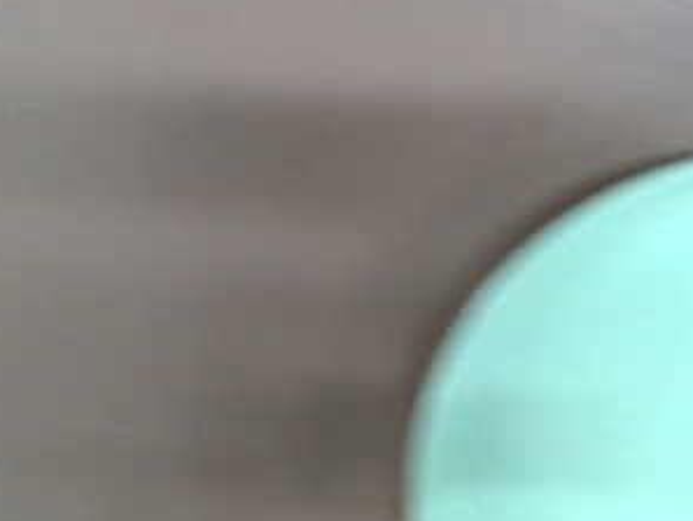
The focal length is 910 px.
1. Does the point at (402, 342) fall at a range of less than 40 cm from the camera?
Yes
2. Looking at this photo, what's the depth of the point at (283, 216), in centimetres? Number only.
26.7
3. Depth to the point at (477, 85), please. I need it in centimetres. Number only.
24.6
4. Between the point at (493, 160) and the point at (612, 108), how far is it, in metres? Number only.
0.035
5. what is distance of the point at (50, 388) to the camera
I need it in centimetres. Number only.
29.7
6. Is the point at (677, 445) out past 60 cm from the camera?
No
